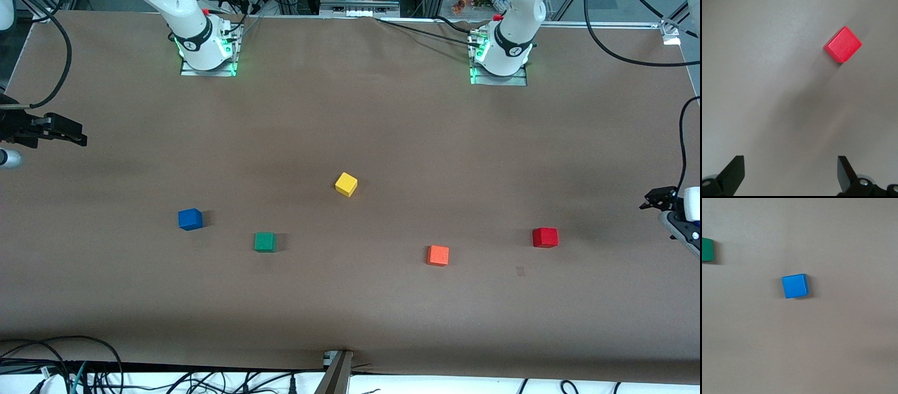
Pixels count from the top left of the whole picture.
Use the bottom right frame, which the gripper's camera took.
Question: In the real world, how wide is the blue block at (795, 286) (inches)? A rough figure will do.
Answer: Approximately 2 in.

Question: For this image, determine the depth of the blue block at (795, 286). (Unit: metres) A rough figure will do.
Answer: The camera is 0.49 m from the blue block at (795, 286).

